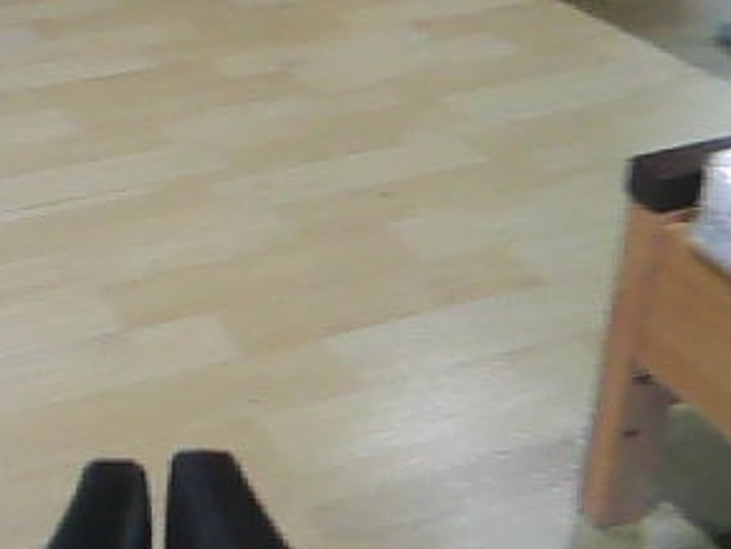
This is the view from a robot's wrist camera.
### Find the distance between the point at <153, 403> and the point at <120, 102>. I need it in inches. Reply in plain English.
The vector from the point at <153, 403> to the point at <120, 102> has a length of 38.2 in.

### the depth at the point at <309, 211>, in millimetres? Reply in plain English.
The estimated depth of the point at <309, 211> from the camera is 2032 mm.

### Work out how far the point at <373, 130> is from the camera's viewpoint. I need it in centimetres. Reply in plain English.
Measured from the camera, the point at <373, 130> is 230.1 cm away.

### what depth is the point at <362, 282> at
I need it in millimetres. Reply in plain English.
The camera sees the point at <362, 282> at a depth of 1853 mm.

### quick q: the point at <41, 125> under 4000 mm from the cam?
Yes

